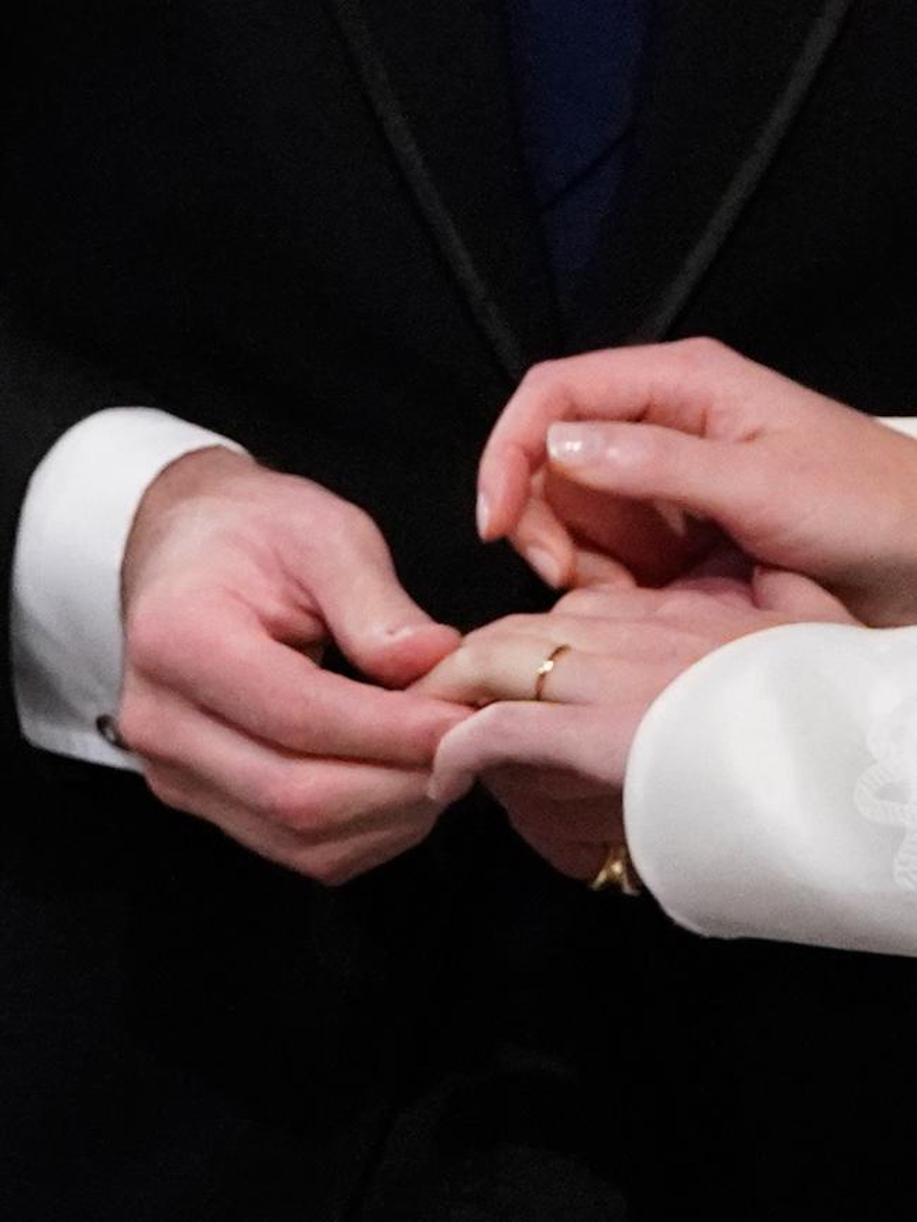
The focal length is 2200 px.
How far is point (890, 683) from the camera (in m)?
0.49
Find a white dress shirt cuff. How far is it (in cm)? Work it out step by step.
Pixel: (82, 572)
Endpoints: (45, 747), (119, 408)
Apparent size = sqrt((119 - 45)^2 + (747 - 408)^2) = 347 px
Real size ≈ 9.5 cm
Depth = focal length * real size / apparent size = 2200 * 9.5 / 347 = 60.2 cm
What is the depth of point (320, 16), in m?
0.59
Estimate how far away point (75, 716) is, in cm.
63.9
